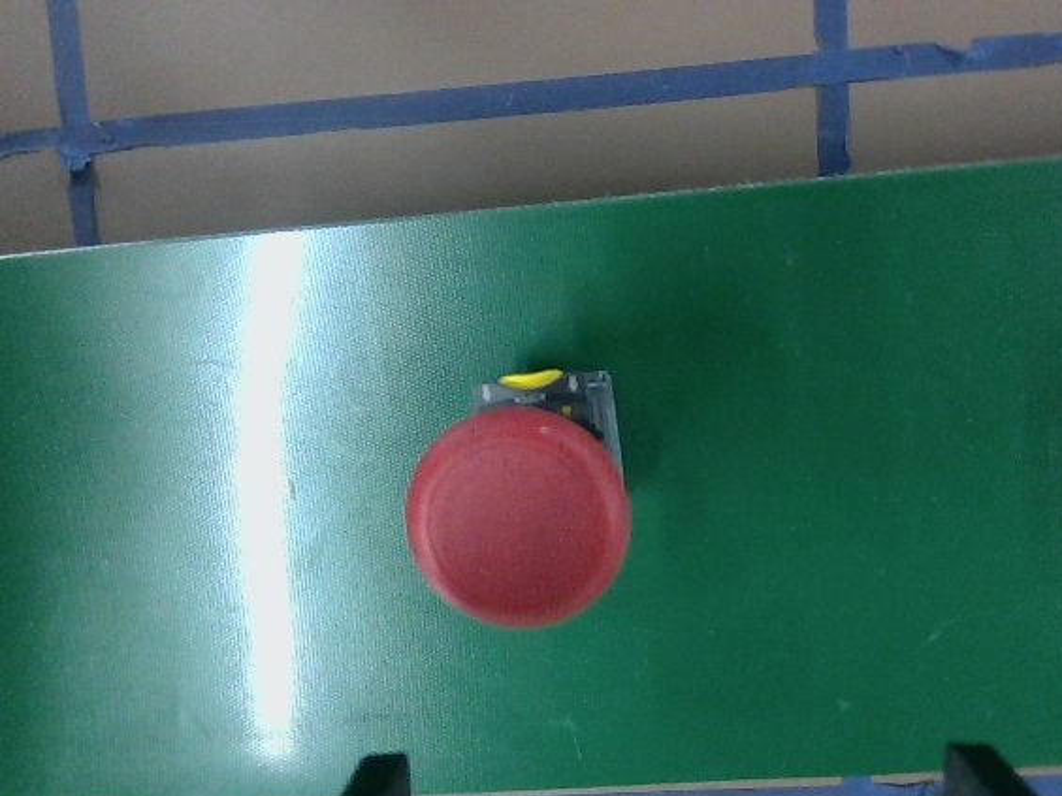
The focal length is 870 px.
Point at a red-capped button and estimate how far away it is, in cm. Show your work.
Position in the image: (516, 507)
Edges: (407, 517), (629, 517)
Span in pixels = 629 - 407 = 222 px
True span: about 4.6 cm
Depth = focal length * true span / span in pixels = 870 * 4.6 / 222 = 18.0 cm
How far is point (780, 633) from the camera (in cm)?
22.2
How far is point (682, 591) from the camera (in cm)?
22.3
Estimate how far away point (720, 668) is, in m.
0.224
